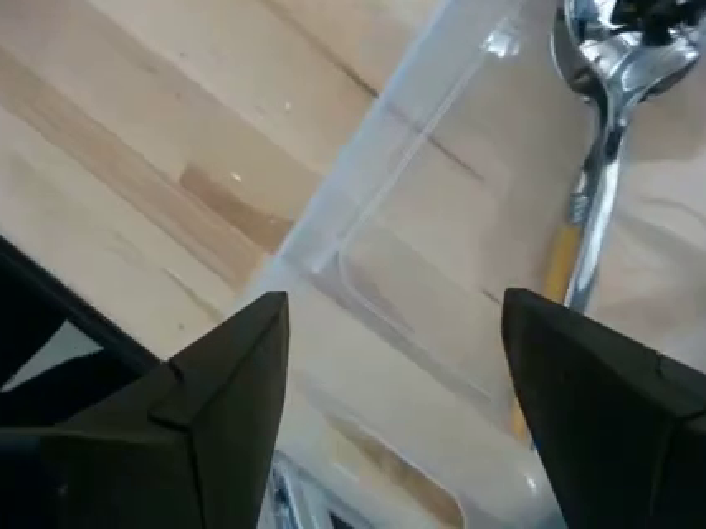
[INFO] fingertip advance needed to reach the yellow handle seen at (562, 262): 77 mm.
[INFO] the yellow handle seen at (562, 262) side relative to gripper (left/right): Right.
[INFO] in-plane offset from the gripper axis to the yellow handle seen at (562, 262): 61 mm right, 21 mm down.
